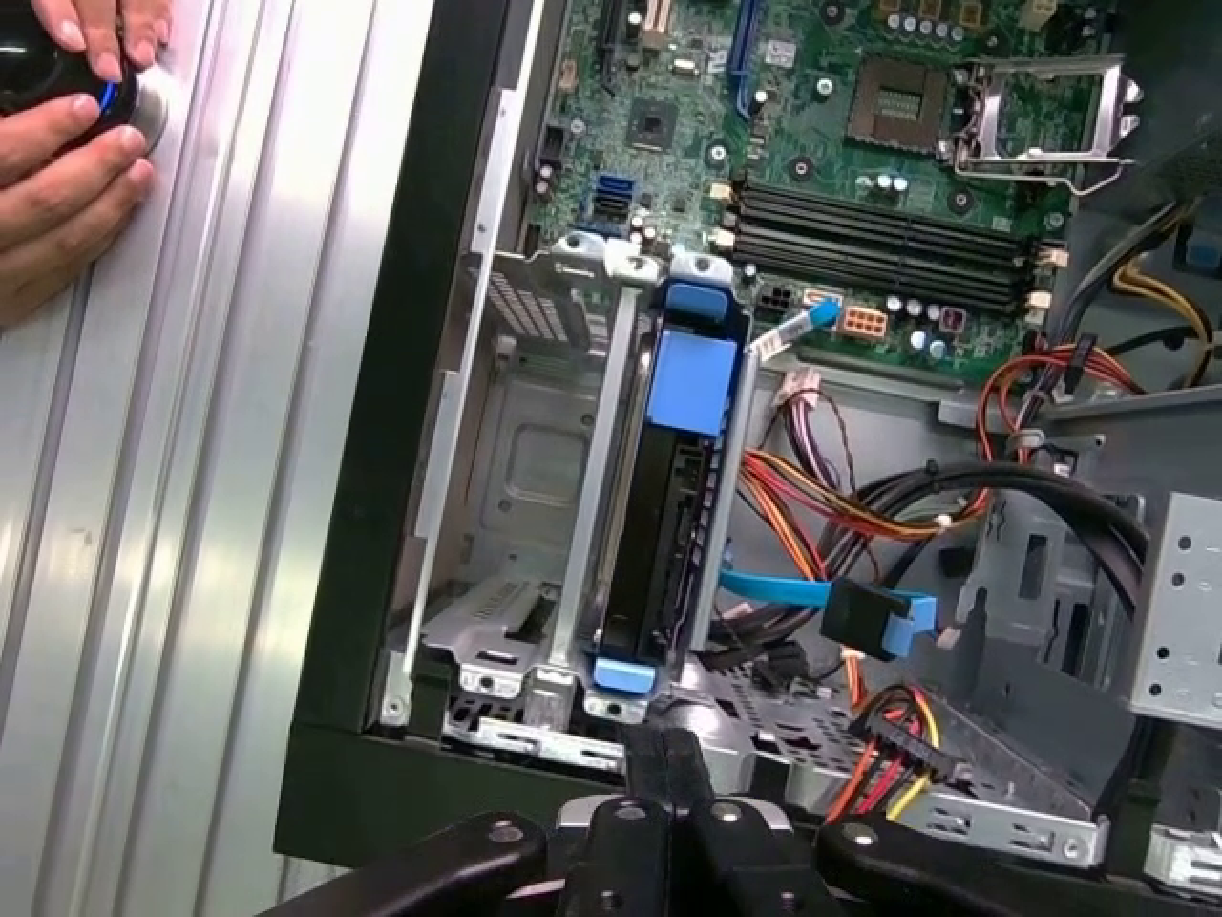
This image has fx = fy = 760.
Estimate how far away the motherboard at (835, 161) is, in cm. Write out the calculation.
Actual size ≈ 24.8 cm
Endpoints: (546, 118), (1074, 198)
Size in pixels = sqrt((1074 - 546)^2 + (198 - 118)^2) = 534 px
Depth = focal length * actual size / size in pixels = 760 * 24.8 / 534 = 35.3 cm
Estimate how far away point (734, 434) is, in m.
0.220
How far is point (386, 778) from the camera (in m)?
0.195
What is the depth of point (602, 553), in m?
0.218
